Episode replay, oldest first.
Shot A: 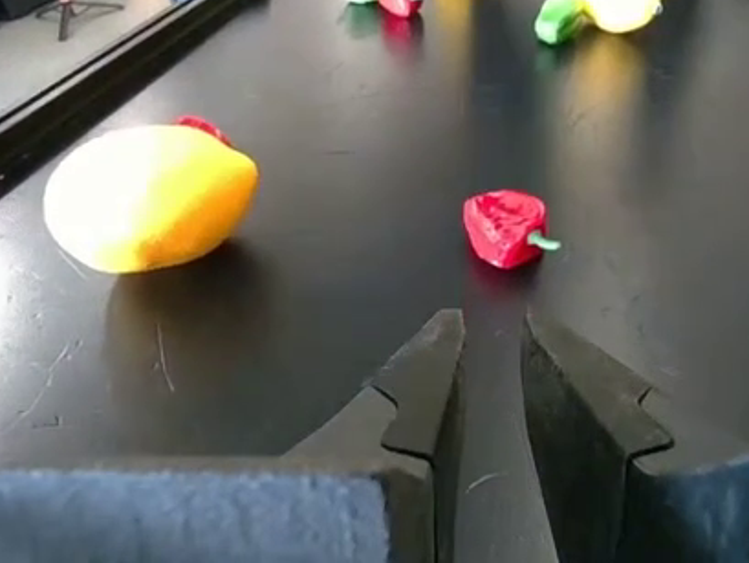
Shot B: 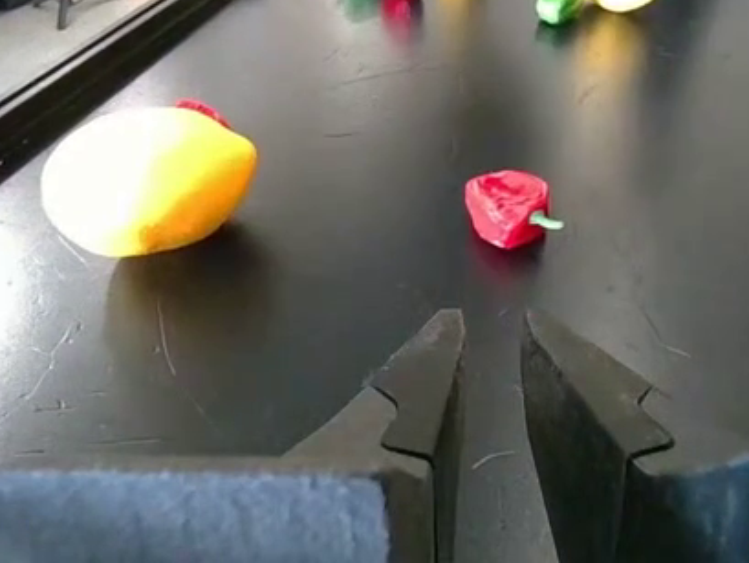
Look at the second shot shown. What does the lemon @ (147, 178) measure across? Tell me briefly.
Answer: Roughly 0.056 m.
